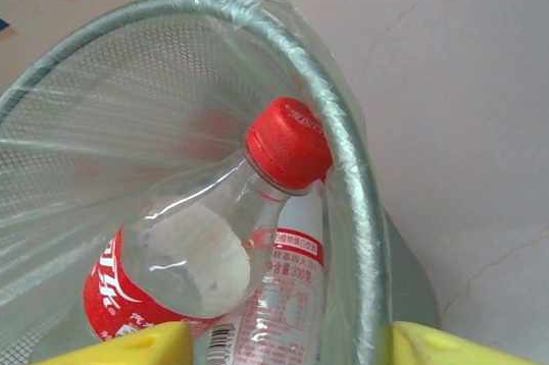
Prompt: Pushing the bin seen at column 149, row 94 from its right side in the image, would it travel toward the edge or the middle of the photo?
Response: The edge.

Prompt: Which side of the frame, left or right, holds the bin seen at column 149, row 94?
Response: Left.

